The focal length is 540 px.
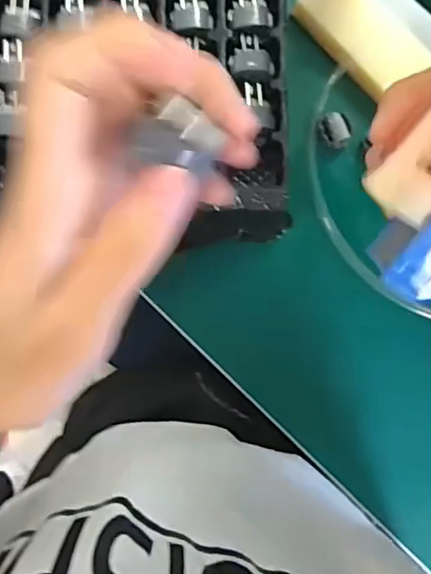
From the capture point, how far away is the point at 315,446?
46.2 centimetres

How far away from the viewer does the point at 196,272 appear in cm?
45.9

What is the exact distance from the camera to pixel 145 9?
1.040 feet

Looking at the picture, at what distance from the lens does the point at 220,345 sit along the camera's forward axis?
467 millimetres

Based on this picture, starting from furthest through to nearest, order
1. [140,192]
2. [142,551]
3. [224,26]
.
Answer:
[224,26] → [142,551] → [140,192]

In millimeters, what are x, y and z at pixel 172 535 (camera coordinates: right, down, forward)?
(-22, 120, 296)

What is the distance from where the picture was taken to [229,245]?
1.515 feet

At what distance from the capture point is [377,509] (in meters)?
0.444

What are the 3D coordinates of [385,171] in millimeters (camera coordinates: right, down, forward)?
(59, -41, 186)

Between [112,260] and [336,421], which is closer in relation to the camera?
[112,260]

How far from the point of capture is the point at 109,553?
0.859ft

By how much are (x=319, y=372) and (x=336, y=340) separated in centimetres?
3.0

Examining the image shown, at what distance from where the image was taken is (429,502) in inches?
16.78

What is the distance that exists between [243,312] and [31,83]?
0.359 m

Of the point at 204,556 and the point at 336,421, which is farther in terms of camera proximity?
the point at 336,421

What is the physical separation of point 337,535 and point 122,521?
18.6 centimetres

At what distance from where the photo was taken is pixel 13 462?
488 mm

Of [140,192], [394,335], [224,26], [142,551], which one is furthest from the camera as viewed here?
[394,335]

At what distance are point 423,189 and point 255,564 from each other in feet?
0.694

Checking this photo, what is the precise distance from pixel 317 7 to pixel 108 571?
38.4 cm

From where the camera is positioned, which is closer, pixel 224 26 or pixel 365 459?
pixel 224 26

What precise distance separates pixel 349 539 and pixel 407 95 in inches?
12.80

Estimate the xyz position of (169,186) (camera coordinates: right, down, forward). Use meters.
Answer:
(-0.013, -0.028, 0.149)
